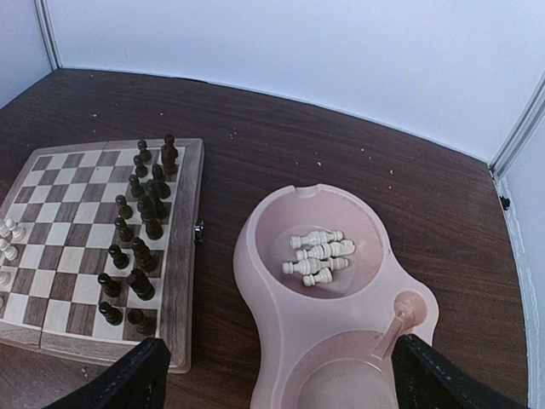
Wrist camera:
The TCP must translate sideways to align with the pink double bowl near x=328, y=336, by 3.7 cm to the right.
Relative to the jaws, the side-to-side position of the board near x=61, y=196 is 26.8 cm to the left.
The side offset from the fingertips to the pawn near x=112, y=314 works out to 13.8 cm to the left.
